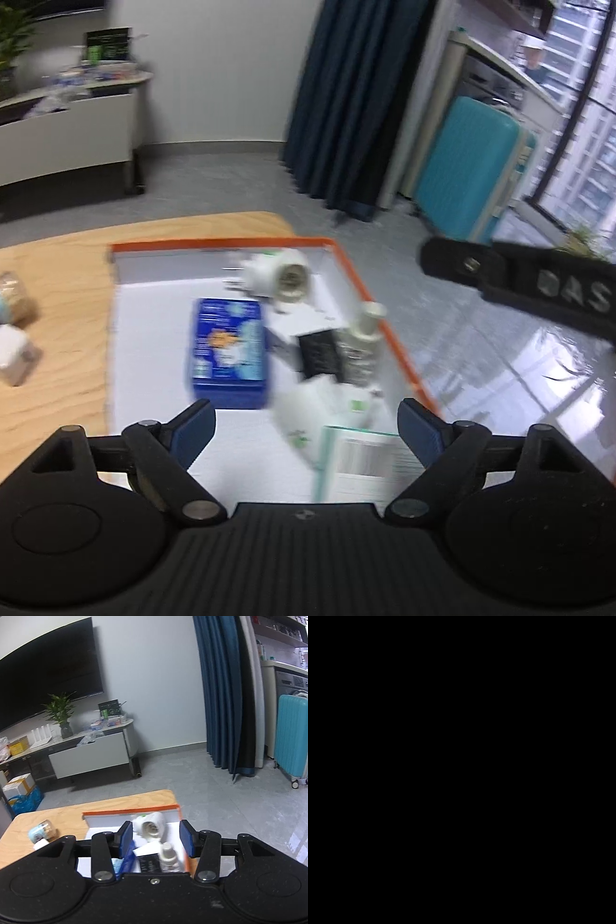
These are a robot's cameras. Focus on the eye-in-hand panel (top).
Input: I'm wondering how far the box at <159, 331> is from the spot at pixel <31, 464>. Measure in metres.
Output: The distance is about 0.241 metres.
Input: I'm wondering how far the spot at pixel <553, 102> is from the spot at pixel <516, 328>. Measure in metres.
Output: The distance is about 1.641 metres.
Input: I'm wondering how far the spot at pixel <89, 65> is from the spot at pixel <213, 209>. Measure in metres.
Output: The distance is about 0.823 metres.
